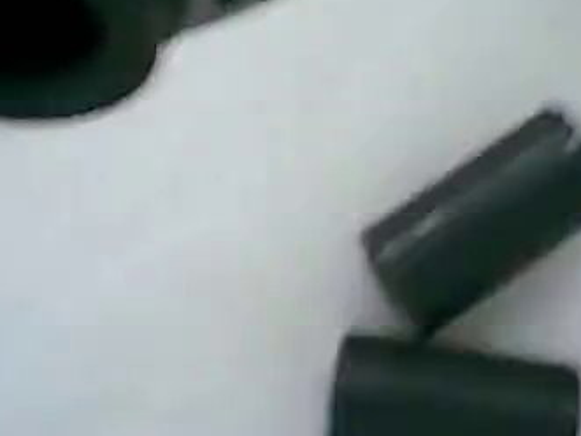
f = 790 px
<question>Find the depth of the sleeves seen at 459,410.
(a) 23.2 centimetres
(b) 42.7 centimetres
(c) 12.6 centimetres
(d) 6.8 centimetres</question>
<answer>(a)</answer>
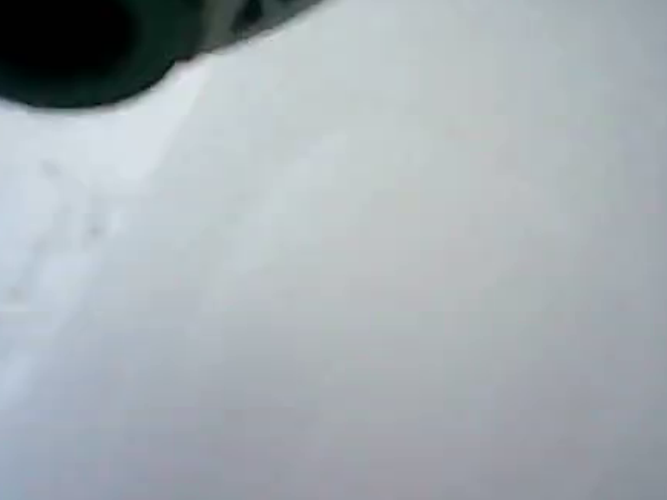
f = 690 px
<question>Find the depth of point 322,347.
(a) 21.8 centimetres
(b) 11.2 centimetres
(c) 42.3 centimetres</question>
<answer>(a)</answer>
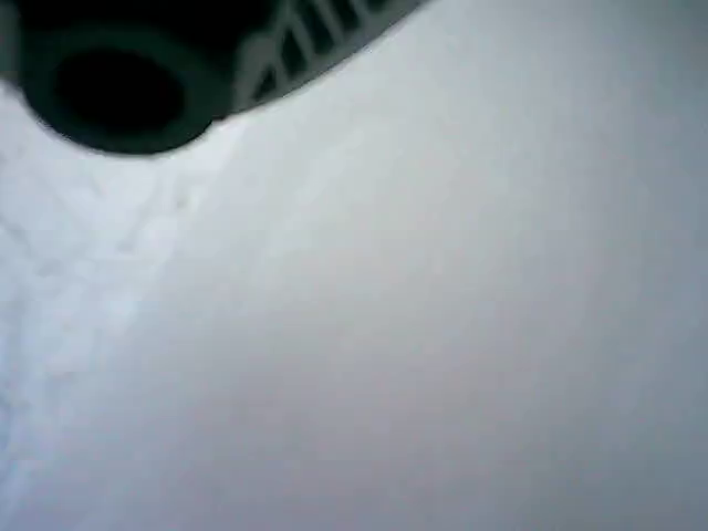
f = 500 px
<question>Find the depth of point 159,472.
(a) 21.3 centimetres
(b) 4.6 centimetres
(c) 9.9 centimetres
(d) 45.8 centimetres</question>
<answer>(a)</answer>
